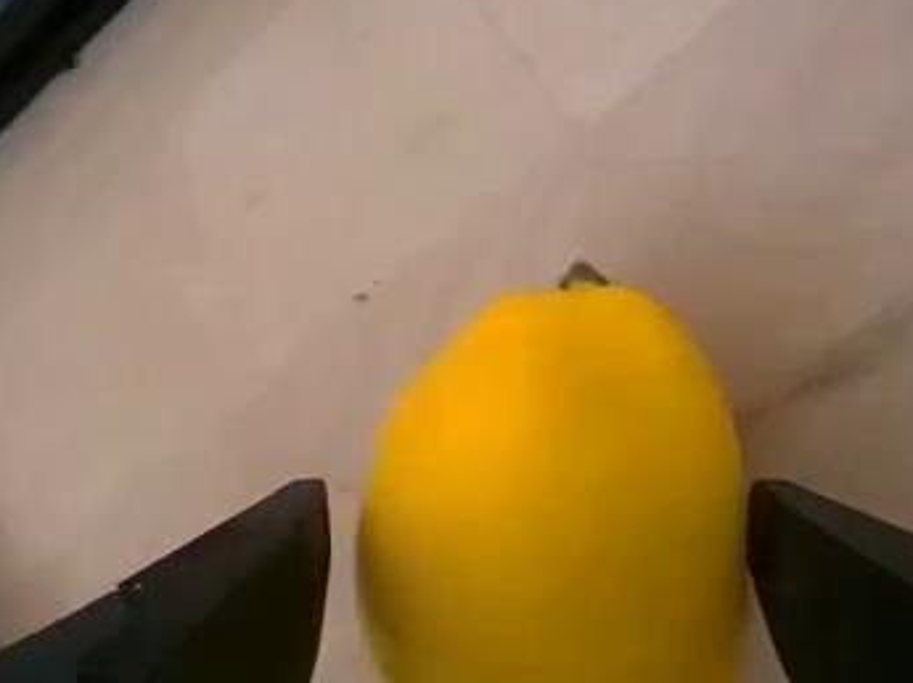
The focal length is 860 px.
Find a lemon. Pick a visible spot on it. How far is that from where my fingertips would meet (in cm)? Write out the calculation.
Where the fingertips would meet: pixel (544, 533), depth ≈ 11.0 cm
Lemon: pixel (557, 536), depth ≈ 8.6 cm
Ahead = object depth - fingertip depth = 8.6 - 11.0 = -2.4 cm
Right of the fingertips ≈ -0.1 cm
Down from the fingertips ≈ -0.4 cm
Distance = √(ahead² + right² + down²) = √((-2.4)² + (-0.1)² + (-0.4)²) = 2.4 cm
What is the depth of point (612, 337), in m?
0.089
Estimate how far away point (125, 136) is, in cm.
14.4
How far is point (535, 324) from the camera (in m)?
0.090
